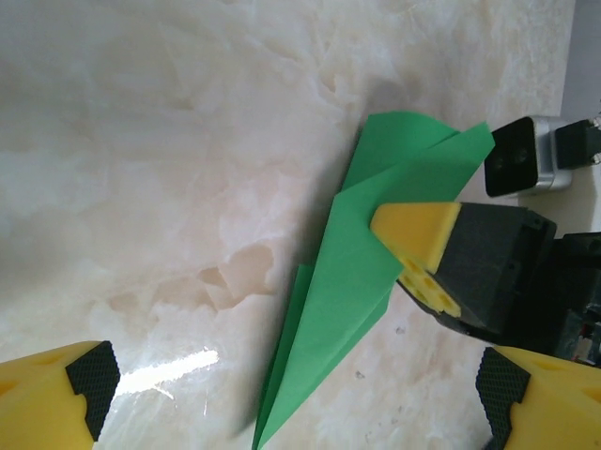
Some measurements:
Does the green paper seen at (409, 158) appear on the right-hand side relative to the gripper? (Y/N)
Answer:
Y
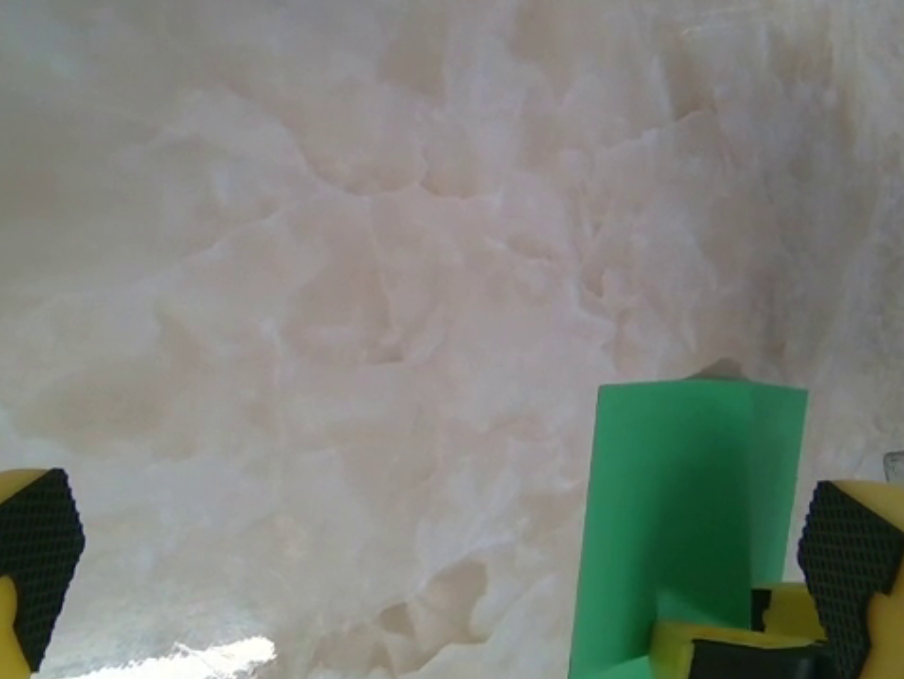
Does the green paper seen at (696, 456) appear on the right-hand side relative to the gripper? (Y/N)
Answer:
Y
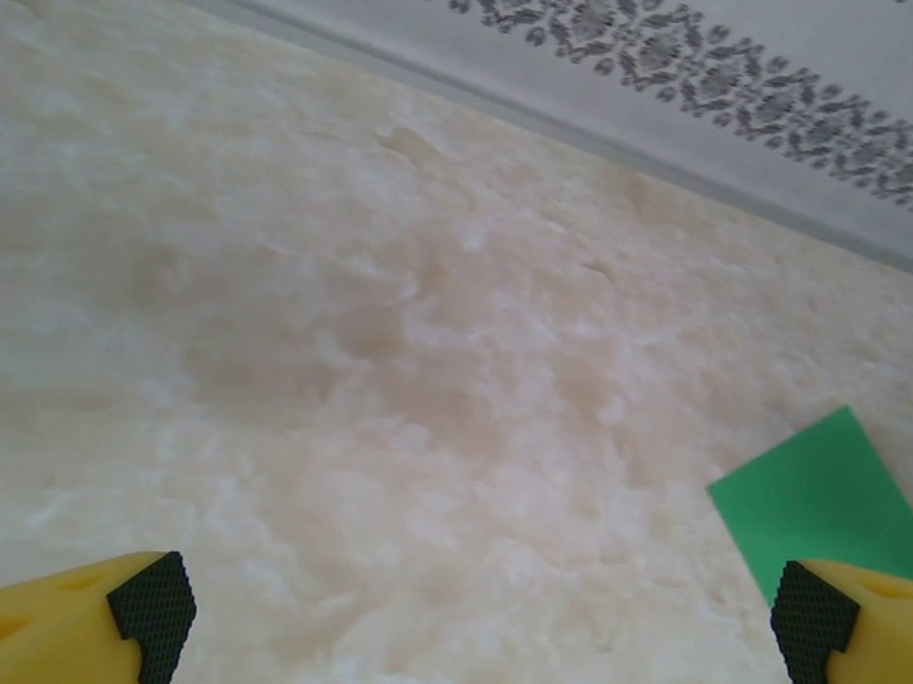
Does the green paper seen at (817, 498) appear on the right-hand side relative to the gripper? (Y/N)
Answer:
Y
